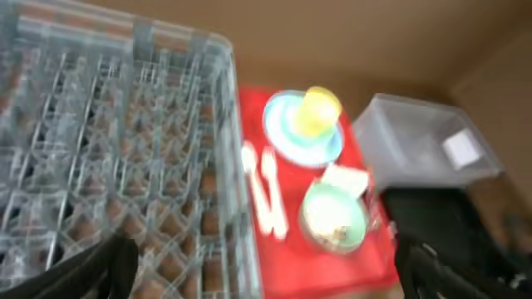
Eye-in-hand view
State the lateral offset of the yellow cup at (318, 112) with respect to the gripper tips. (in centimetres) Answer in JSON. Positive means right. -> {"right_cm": 9.5}
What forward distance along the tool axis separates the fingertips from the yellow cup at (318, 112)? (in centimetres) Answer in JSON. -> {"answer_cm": 40.8}
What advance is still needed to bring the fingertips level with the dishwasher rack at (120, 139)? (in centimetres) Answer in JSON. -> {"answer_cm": 31.2}
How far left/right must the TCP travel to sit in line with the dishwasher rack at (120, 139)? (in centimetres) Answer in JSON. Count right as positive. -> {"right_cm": -22.9}
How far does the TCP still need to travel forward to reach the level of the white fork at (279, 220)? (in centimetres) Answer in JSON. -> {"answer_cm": 27.9}
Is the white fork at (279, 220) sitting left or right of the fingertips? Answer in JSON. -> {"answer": "right"}
